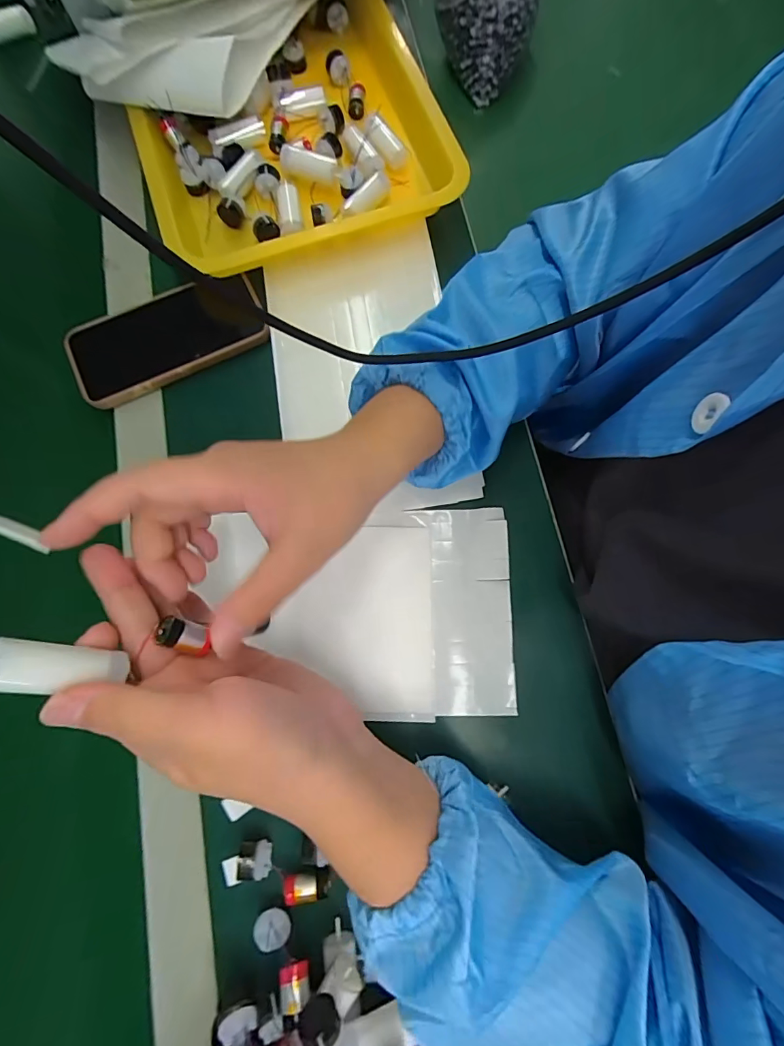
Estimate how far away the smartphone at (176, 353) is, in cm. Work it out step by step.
Edges: (86, 402), (267, 328)
Physical size parallel to the image plane ≈ 16.8 cm
Size in the image = sqrt((267 - 86)^2 + (402 - 328)^2) = 196 px
Focal length ≈ 440 px
Distance = focal length * physical size / size in the image = 440 * 16.8 / 196 = 37.7 cm
